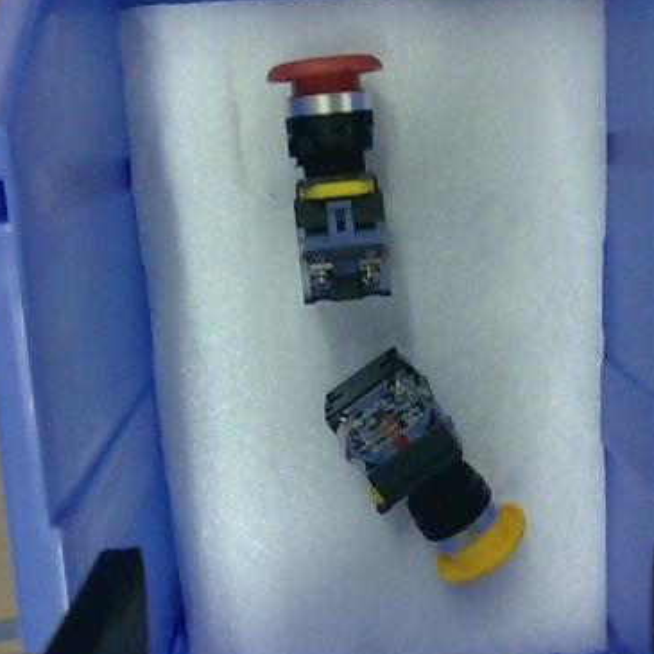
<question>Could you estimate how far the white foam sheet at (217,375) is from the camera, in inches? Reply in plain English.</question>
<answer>Depth: 12.2 in.</answer>
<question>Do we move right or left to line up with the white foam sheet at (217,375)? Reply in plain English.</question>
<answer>Left for the white foam sheet at (217,375).</answer>
